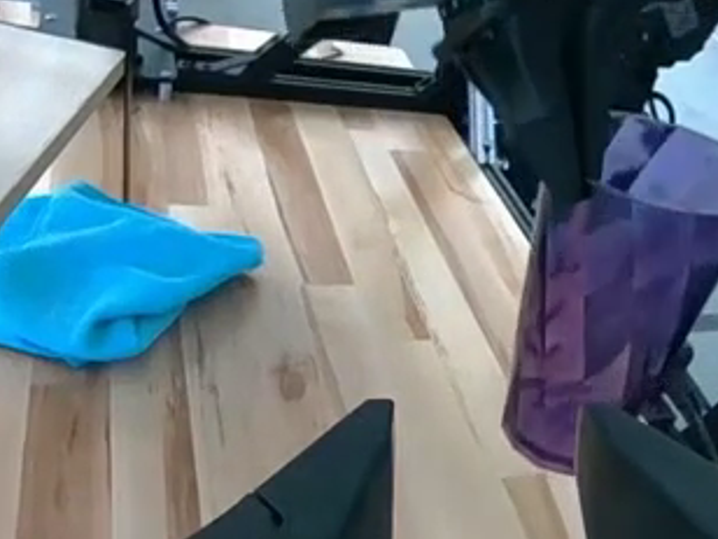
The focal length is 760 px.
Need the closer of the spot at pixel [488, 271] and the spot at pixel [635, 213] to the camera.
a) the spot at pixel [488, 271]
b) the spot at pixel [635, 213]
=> b
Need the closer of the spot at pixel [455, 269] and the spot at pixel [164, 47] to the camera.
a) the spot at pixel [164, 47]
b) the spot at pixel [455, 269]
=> b
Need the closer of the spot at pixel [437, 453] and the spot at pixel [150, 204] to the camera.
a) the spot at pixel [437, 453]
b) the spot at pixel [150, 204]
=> a
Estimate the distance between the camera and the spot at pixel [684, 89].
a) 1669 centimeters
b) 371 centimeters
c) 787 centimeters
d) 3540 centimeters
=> b
